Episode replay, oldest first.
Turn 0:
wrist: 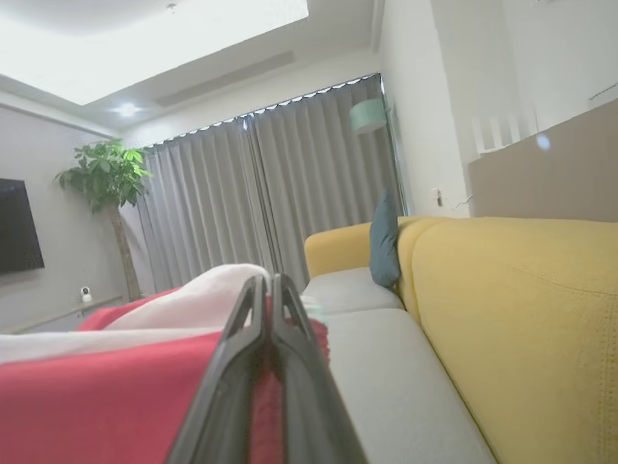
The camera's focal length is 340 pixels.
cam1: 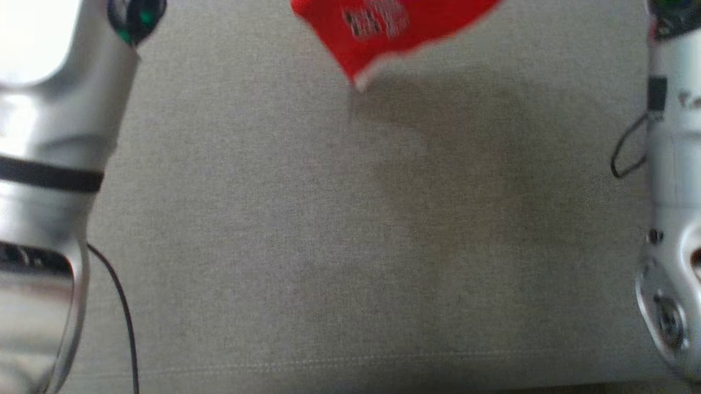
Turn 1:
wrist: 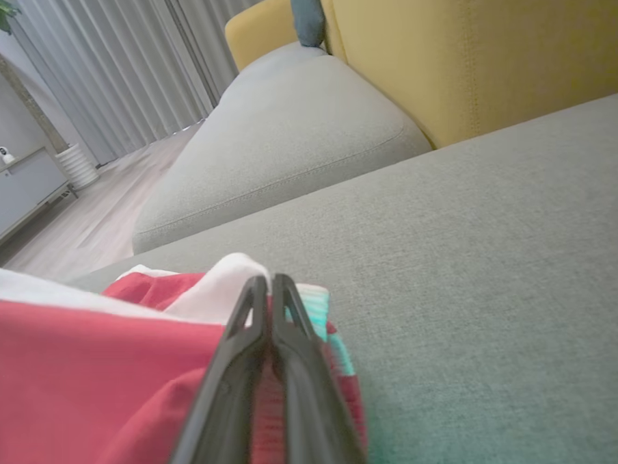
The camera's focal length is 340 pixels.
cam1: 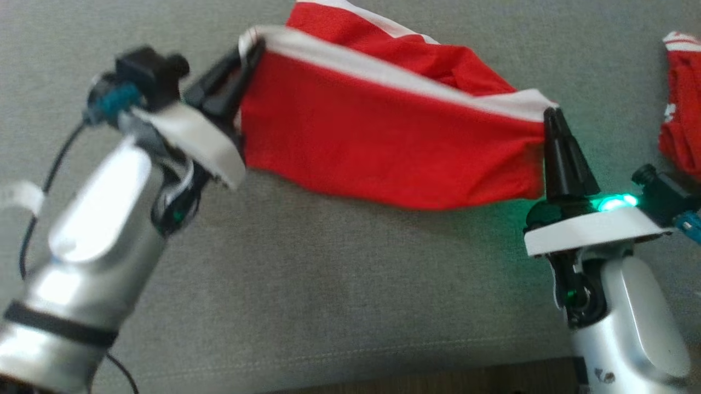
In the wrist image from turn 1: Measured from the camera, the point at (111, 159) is 3.7 m away.
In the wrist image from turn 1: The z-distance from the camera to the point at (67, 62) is 3.2 m.
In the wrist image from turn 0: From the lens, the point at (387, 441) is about 0.6 m away.
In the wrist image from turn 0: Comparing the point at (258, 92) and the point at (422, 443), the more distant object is the point at (258, 92).
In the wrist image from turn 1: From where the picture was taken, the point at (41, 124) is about 2.8 m away.
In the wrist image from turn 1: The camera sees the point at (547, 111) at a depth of 0.4 m.
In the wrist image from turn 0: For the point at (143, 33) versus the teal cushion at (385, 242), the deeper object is the point at (143, 33).
